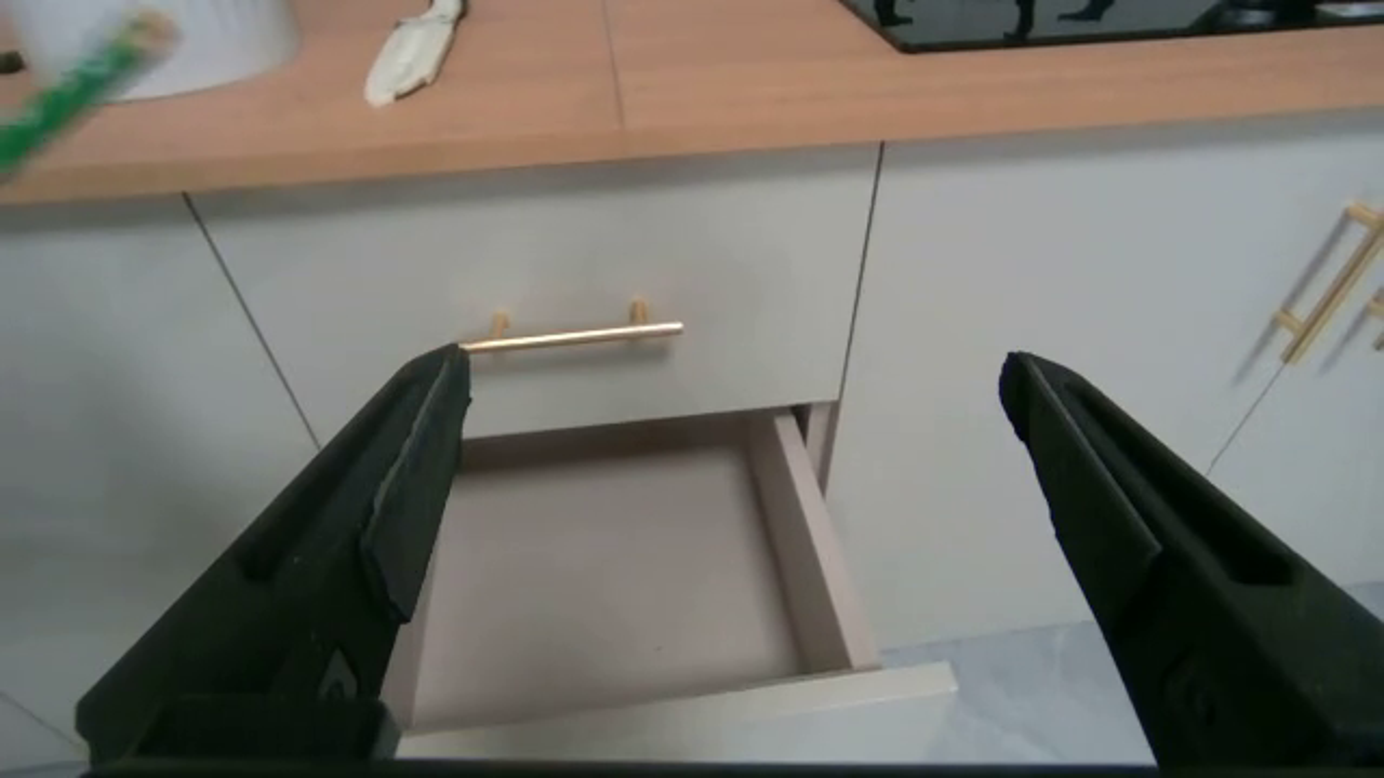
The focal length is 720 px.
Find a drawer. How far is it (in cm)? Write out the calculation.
Location: (377, 269)
Edge pixels: (259, 322), (856, 275)
Size in pixels = sqrt((856 - 259)**2 + (322 - 275)**2) = 599 px
Real size ~ 32.7 cm
Distance from the camera = focal length * real size / size in pixels = 720 * 32.7 / 599 = 39.3 cm
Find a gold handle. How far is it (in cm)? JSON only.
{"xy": [641, 331], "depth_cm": 39.0}
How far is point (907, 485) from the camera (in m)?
0.532
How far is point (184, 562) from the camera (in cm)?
51.5
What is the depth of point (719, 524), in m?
0.559
